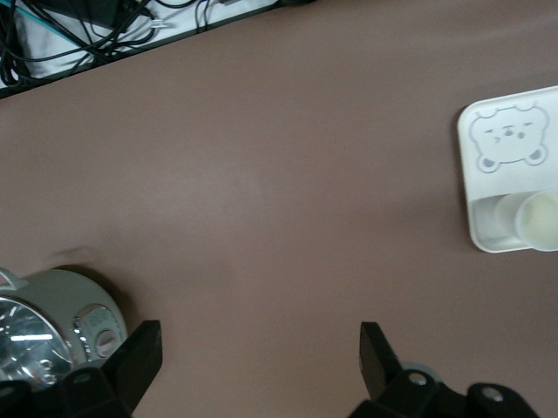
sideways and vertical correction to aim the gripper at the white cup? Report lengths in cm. right 31.3, up 3.9
